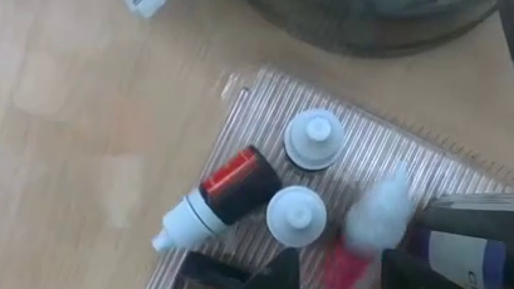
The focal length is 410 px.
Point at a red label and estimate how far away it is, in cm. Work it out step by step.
Location: (240, 166)
Endpoints: (206, 193), (254, 155)
Span in the image = sqrt((254 - 206)^2 + (193 - 155)^2) = 61 px
Physical span: about 2.0 cm
Depth = focal length * physical span / span in the image = 410 * 2.0 / 61 = 13.4 cm
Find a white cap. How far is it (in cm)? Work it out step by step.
Location: (297, 207)
Endpoints: (267, 216), (326, 216)
Span in the image = 326 - 267 = 59 px
Physical span: about 1.7 cm
Depth = focal length * physical span / span in the image = 410 * 1.7 / 59 = 11.8 cm
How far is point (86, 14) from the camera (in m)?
0.15
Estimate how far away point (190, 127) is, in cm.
15.3
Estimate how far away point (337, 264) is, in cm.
14.3
